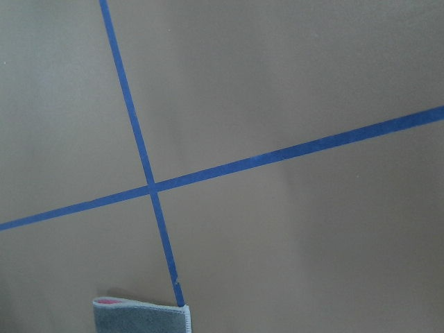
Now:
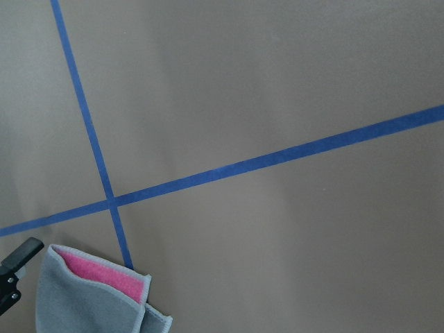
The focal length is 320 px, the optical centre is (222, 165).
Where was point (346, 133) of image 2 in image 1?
[380, 123]
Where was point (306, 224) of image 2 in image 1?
[340, 209]
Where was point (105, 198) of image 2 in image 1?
[146, 184]
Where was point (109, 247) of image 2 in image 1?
[149, 229]
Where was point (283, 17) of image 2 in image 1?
[321, 14]
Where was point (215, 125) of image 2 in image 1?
[253, 115]
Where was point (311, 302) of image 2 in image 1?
[342, 282]
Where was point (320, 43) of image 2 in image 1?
[356, 38]
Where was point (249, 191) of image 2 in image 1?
[284, 177]
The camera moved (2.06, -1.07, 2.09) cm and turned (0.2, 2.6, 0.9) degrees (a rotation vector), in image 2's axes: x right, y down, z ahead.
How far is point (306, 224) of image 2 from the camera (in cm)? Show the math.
Match in image 1: (340, 209)
Lens distortion: small
With the camera's turn undone = (340, 209) rotated by (-0.2, -2.6, -0.9) degrees = (324, 208)
Shift in x = 324 - 306 = 18 px
Pixels from centre = 324 - 222 = 102 px
Depth = (focal length * move right - pixels from centre * move ahead) / shift = (320 * 2.06 - 102 * 2.09) / 18 = (659.2 - 213.18) / 18 = 446.02 / 18 = 24.8 cm
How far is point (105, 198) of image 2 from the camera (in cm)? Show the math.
Match in image 1: (146, 184)
Lens distortion: small
With the camera's turn undone = (146, 184) rotated by (-0.2, -2.6, -0.9) degrees = (131, 187)
Shift in x = 131 - 105 = 26 px
Pixels from centre = 131 - 222 = -91 px
Depth = (focal length * move right - pixels from centre * move ahead) / shift = (320 * 2.06 - (-91) * 2.09) / 26 = (659.2 - (-190.19)) / 26 = 849.39 / 26 = 32.7 cm
